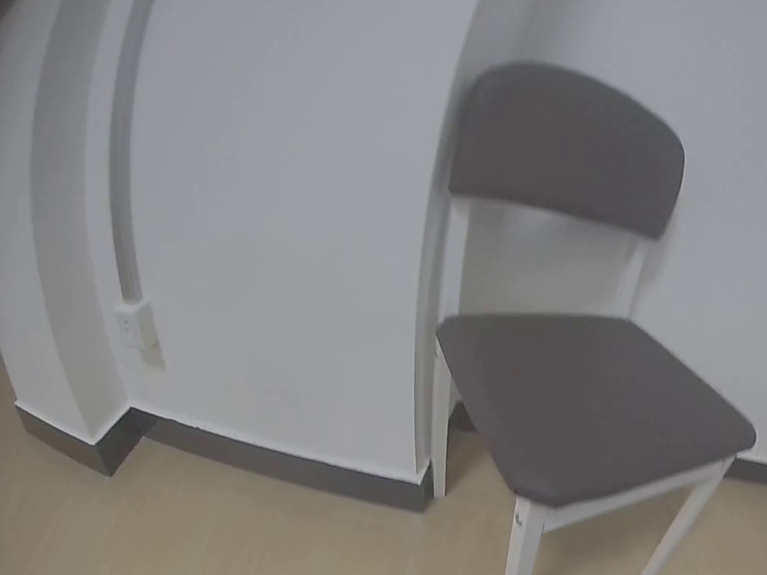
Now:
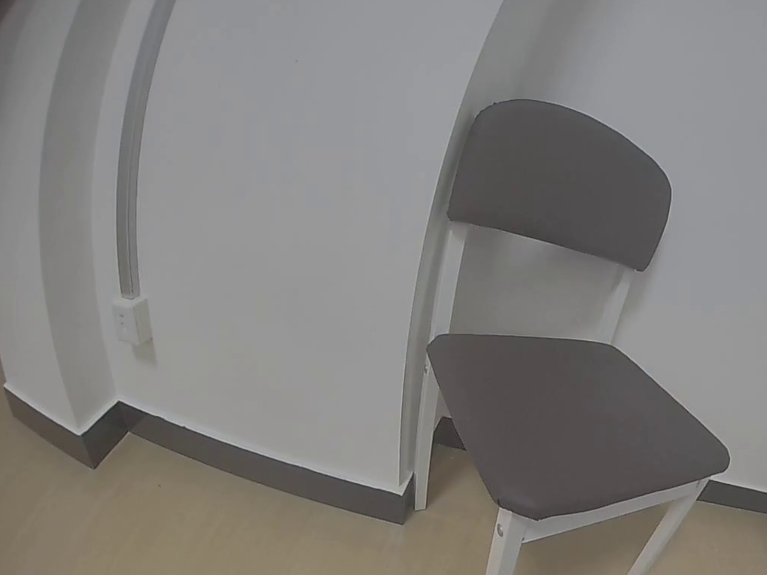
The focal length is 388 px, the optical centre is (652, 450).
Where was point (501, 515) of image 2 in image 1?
[519, 505]
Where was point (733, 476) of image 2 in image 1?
[759, 453]
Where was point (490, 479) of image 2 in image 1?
[506, 468]
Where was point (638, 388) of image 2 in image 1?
[658, 364]
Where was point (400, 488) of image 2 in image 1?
[417, 477]
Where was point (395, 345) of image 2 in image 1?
[402, 330]
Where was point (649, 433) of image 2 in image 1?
[672, 410]
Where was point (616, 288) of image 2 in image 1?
[630, 259]
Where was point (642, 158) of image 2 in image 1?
[652, 121]
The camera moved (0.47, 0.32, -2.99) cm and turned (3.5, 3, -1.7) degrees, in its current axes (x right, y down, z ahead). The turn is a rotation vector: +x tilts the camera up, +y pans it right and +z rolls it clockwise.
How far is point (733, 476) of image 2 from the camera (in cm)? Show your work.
In image 1: (759, 453)
Lens distortion: small
Corrected for the turn = (759, 453) rotated by (-3.5, -3, 1.7) degrees = (737, 479)
Shift in x = 737 - 733 = 4 px, too small to triangulate
Depth by eye ~ 120.5 cm
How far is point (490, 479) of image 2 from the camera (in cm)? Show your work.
In image 1: (506, 468)
Lens distortion: too large to triangulate
Depth by eye ~ 37.1 cm
